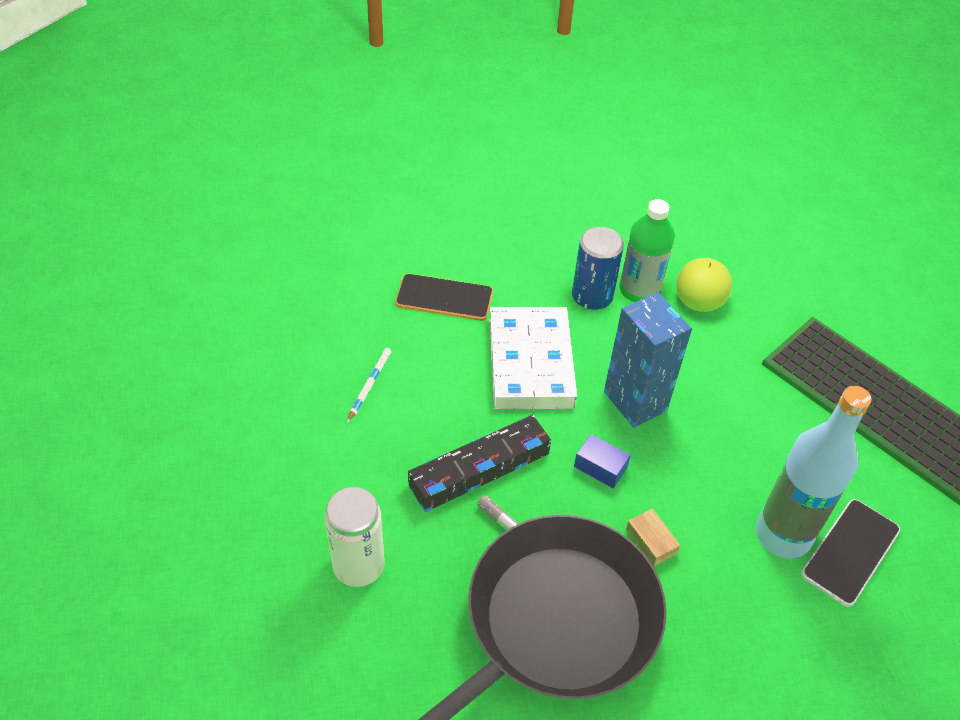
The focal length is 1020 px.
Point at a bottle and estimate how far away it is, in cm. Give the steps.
Location: (813, 479)
Edges: (789, 454), (846, 487)
Size in pixels = √((846 - 789)² + (487 - 454)²) = 66 px
True size ≈ 7.6 cm
Distance from the camera = focal length · true size / size in pixels = 1020 · 7.6 / 66 = 117.5 cm
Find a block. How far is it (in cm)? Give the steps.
Location: (653, 537)
Edges: (637, 516), (668, 557)
Size in pixels = √((668 - 637)² + (557 - 516)²) = 51 px
True size ≈ 6.5 cm
Distance from the camera = focal length · true size / size in pixels = 1020 · 6.5 / 51 = 130.0 cm
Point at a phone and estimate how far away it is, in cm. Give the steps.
Location: (444, 297)
Edges: (399, 289), (489, 304)
Size in pixels = √((489 - 399)² + (304 - 289)²) = 91 px
True size ≈ 14.3 cm
Distance from the camera = focal length · true size / size in pixels = 1020 · 14.3 / 91 = 160.3 cm
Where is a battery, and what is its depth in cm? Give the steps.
Location: (496, 513)
Edges: (480, 499), (511, 526)
Size in pixels = √((511 - 480)² + (526 - 499)²) = 41 px
True size ≈ 5.5 cm
Distance from the camera = focal length · true size / size in pixels = 1020 · 5.5 / 41 = 136.8 cm
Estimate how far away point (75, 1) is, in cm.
203.1
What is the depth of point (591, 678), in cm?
121.6
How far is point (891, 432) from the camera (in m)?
1.444
